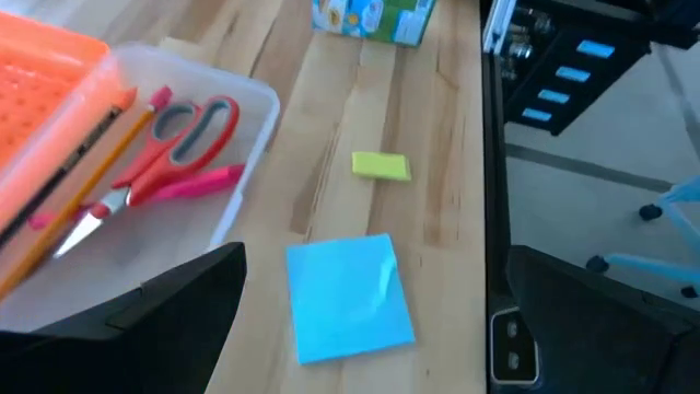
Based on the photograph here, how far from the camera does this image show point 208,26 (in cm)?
35.3

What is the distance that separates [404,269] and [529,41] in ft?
1.385

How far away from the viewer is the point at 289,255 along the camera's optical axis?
0.816 feet

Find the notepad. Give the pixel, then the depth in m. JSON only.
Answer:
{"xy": [349, 298], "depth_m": 0.239}

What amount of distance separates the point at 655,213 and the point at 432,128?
65.80 inches

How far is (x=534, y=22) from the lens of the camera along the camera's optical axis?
0.475 metres

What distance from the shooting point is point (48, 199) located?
230 mm

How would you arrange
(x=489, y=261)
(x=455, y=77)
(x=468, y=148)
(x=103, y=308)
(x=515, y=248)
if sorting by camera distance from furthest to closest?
(x=455, y=77) > (x=468, y=148) > (x=489, y=261) > (x=515, y=248) > (x=103, y=308)

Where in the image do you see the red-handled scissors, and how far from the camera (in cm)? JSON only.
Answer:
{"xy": [164, 138], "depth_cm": 26.6}

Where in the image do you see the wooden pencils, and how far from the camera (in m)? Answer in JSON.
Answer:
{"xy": [98, 164], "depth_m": 0.252}

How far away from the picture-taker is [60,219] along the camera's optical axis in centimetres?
22.8

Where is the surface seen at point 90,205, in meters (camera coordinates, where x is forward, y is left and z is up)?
(0.236, 0.176, -0.003)

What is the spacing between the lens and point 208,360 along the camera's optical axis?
8.3 centimetres

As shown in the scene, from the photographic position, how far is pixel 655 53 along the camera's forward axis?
2.149 metres

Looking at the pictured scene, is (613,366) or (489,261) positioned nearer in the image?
(613,366)

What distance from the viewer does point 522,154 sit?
156.3 cm

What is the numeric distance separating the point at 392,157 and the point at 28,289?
0.861 ft

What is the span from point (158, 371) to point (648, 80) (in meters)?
2.677

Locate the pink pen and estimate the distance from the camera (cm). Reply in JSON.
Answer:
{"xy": [193, 187], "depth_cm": 24.8}

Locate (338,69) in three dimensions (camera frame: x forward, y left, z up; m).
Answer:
(0.352, 0.014, 0.130)

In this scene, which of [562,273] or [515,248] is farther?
[515,248]
